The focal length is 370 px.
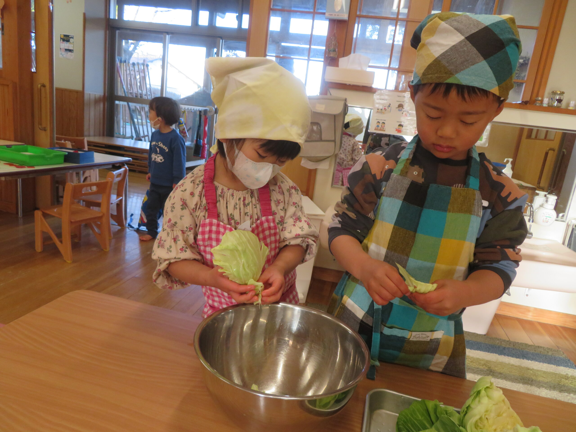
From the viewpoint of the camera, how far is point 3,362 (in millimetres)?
729

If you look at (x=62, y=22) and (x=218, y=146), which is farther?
(x=62, y=22)

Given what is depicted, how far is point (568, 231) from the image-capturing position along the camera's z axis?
9.34 feet

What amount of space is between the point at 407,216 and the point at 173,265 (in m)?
0.65

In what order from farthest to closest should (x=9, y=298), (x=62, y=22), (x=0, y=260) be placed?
(x=62, y=22), (x=0, y=260), (x=9, y=298)

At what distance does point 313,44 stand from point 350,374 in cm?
316

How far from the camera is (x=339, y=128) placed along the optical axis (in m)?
2.94

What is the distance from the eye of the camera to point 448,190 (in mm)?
917

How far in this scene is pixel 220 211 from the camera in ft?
3.76

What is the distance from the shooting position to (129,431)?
0.61m

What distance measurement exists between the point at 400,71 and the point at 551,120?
1187mm

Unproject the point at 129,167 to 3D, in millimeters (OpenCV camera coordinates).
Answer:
(-3085, -938, 7168)

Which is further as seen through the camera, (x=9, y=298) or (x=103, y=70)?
(x=103, y=70)

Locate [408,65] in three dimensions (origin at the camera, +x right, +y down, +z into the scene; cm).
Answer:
(100, -125, 304)

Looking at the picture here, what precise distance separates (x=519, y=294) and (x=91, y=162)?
4096 millimetres

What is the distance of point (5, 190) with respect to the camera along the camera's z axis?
417cm

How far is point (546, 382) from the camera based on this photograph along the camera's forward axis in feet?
7.58

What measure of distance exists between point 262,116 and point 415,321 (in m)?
0.68

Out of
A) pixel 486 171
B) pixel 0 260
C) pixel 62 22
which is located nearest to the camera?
pixel 486 171

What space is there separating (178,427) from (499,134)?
2984 mm

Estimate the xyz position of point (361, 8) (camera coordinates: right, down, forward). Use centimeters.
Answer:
(61, -171, 302)

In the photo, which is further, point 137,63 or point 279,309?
point 137,63

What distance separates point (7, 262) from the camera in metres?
3.03
